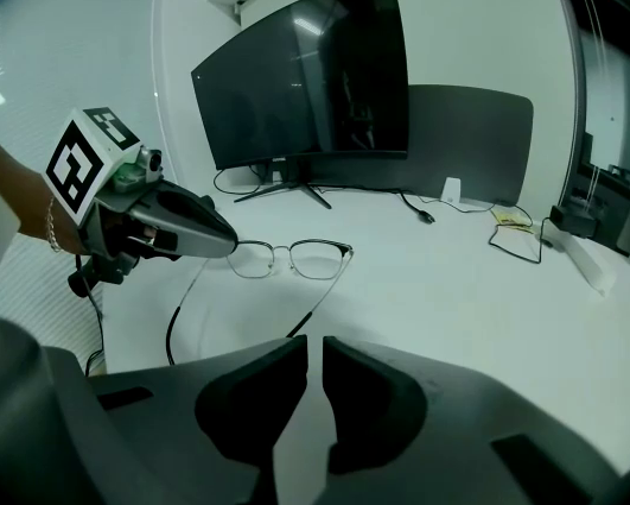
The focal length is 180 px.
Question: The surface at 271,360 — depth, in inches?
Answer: 3.1 inches

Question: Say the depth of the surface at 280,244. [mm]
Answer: 292 millimetres

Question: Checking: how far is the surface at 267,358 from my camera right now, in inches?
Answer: 3.1 inches

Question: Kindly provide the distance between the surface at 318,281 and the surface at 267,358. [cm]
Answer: 13.6 centimetres

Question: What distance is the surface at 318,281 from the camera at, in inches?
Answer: 8.3 inches

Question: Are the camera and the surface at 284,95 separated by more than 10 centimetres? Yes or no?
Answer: yes

